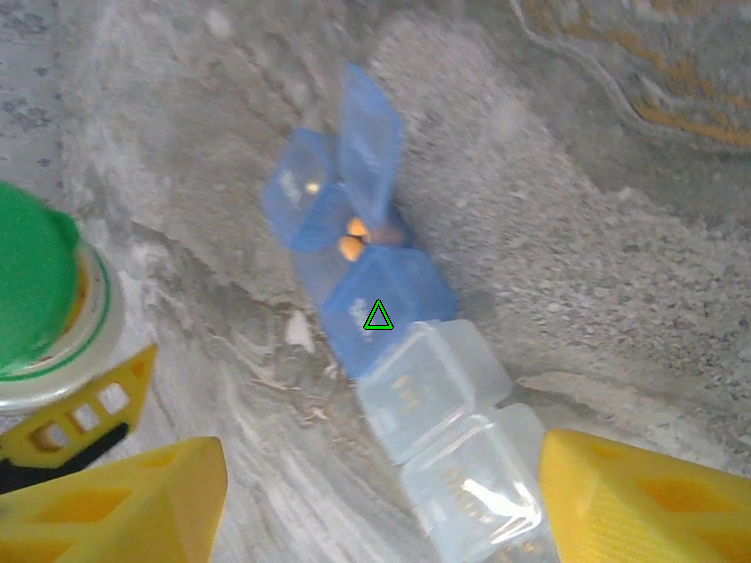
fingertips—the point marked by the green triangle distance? Measured at the fingertips, my distance to the point marked by the green triangle is 5.1 centimetres.
